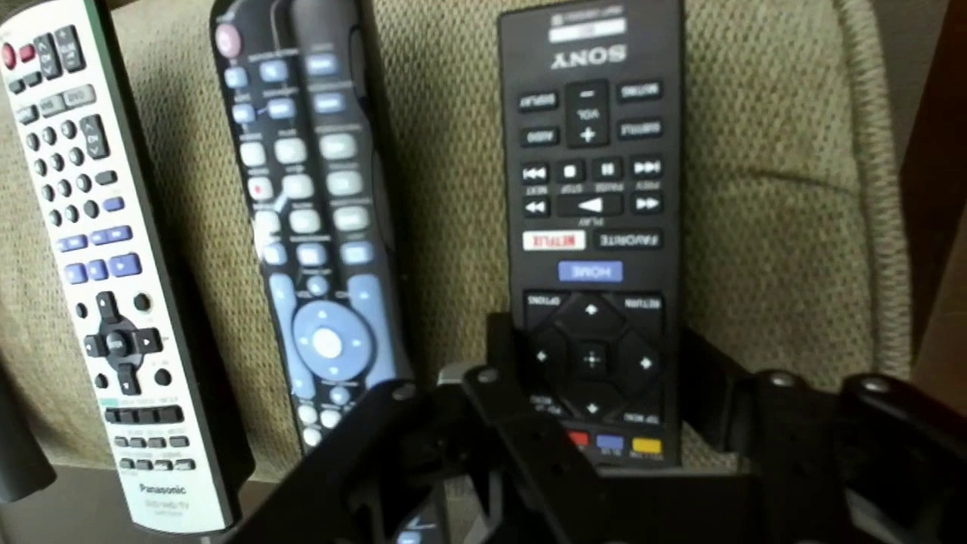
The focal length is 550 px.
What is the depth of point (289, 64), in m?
0.142
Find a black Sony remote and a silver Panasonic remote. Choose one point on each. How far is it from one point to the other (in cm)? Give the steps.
Black Sony remote: pixel (589, 150), depth ≈ 13.5 cm
Silver Panasonic remote: pixel (137, 302), depth ≈ 19.6 cm
Gap across the image ≈ 15.4 cm
Depth gap = 19.6 - 13.5 = 6.1 cm
Distance = √(gap across the image² + depth gap²) = √(15.4² + 6.1²) = 16.6 cm
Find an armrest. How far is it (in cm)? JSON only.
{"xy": [777, 227], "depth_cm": 14.2}
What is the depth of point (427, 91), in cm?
17.4
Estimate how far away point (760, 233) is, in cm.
14.2
